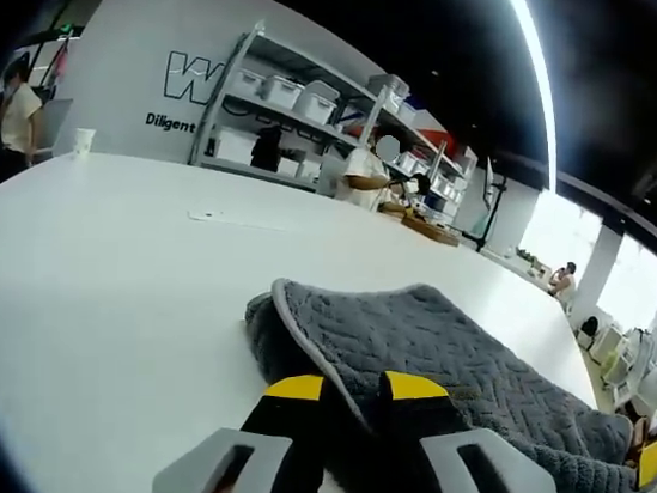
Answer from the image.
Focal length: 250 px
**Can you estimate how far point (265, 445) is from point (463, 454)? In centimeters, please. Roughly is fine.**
Approx. 6 cm.

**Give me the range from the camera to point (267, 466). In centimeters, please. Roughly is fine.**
Approx. 5 cm.

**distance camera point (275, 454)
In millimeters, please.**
Approx. 53 mm.

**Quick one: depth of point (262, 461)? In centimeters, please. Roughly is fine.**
Approx. 5 cm.

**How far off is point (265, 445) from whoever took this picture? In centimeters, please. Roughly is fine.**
Approx. 6 cm.

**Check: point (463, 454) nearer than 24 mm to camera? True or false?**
False.

